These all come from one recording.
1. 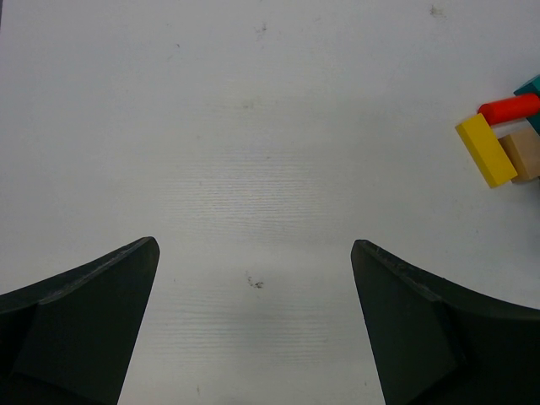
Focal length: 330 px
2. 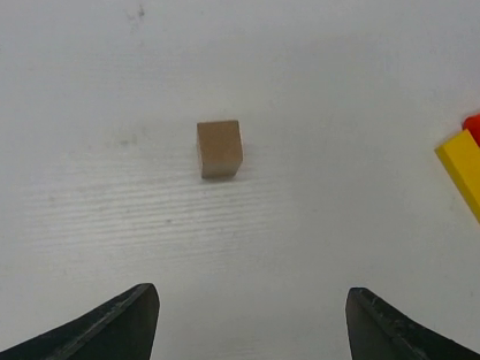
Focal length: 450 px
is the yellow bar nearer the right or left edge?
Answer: Right.
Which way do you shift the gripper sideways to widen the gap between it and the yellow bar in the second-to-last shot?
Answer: Left.
